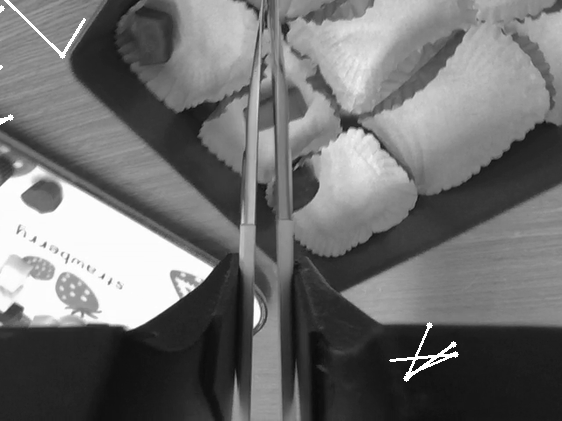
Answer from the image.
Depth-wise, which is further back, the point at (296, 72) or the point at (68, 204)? point at (68, 204)
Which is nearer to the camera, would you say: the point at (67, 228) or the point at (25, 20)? point at (25, 20)
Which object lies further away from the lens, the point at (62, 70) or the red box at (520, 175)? point at (62, 70)
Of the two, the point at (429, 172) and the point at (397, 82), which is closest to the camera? point at (397, 82)
